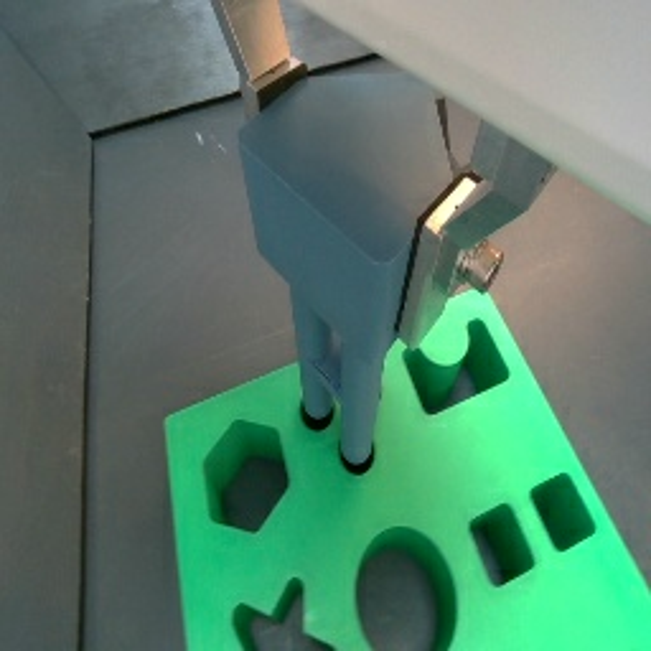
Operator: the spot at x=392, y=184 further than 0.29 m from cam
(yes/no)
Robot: No
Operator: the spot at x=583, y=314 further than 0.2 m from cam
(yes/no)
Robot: Yes
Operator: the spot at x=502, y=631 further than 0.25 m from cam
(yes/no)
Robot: No
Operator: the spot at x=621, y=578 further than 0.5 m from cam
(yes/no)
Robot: No
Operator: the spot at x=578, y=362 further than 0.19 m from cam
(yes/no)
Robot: Yes
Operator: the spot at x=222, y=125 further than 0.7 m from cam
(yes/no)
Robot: No
